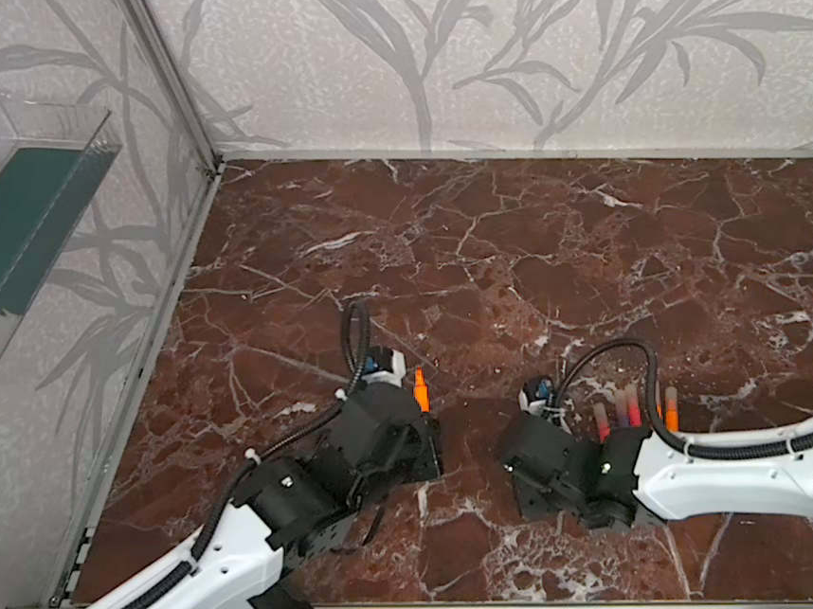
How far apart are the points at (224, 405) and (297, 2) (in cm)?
59.1
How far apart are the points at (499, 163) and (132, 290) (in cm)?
61.8
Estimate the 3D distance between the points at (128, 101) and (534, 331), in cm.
69.6
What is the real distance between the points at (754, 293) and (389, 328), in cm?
55.2
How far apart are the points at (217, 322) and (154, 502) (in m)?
0.259
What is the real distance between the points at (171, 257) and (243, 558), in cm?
75.7
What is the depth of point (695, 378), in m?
0.969
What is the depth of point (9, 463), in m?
0.795
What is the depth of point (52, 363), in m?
0.870
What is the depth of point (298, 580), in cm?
80.3
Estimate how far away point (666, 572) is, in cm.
80.8
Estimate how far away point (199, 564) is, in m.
0.511
